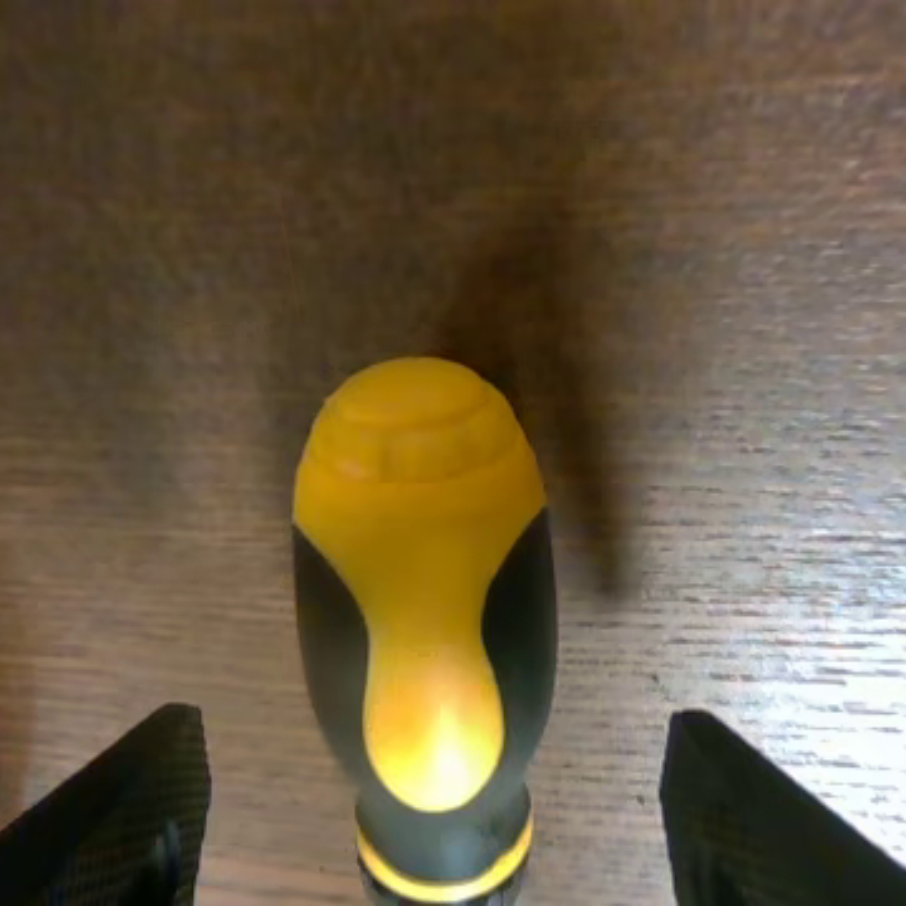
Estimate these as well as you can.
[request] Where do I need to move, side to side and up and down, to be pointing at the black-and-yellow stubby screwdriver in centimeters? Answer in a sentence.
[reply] The sideways and vertical offset from the gripper's axis to the black-and-yellow stubby screwdriver is 0.0 centimetres left and 2.5 centimetres up.
